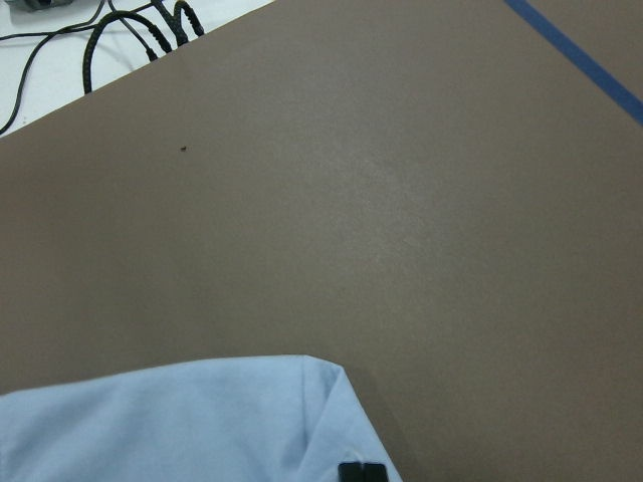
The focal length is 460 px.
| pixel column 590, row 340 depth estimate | 19.3 cm |
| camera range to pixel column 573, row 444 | 17.8 cm |
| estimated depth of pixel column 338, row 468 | 16.8 cm |
